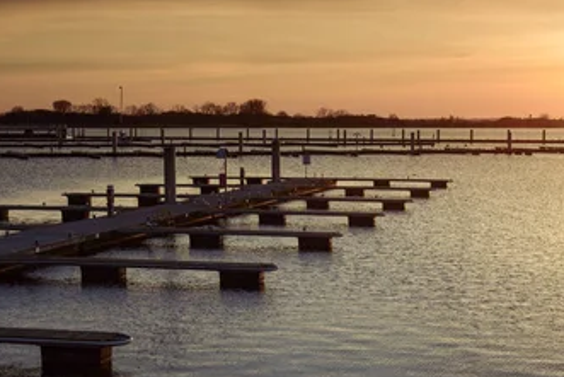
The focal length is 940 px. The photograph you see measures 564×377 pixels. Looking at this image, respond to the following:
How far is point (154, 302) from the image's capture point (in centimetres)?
1884

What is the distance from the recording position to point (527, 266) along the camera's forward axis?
22870mm

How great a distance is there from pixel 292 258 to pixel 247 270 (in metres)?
4.88

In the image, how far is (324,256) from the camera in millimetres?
24756

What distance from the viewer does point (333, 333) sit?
15.6m

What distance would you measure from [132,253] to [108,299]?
7.41 meters

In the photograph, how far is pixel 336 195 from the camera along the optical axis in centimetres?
4643

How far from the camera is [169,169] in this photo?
32.9 m

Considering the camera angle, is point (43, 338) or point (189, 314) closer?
point (43, 338)

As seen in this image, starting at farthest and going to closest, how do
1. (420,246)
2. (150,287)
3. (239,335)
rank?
(420,246) > (150,287) > (239,335)

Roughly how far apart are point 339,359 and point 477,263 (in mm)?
10413

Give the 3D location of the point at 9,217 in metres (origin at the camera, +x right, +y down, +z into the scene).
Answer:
(-10.74, 1.15, 38.13)

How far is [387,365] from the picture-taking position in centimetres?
1343

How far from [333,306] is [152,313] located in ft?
11.2

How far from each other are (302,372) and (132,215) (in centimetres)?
1693

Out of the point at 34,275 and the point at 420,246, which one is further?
the point at 420,246

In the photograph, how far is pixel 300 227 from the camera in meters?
33.1

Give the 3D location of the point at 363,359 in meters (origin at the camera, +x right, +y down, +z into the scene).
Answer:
(1.21, 2.53, 13.86)

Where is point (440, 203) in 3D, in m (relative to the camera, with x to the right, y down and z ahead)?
(7.05, 0.69, 41.37)

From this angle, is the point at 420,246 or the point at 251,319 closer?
the point at 251,319

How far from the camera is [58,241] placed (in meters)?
23.4

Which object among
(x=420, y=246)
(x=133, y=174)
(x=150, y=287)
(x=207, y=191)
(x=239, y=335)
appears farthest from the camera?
(x=133, y=174)

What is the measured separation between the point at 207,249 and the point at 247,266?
286 inches
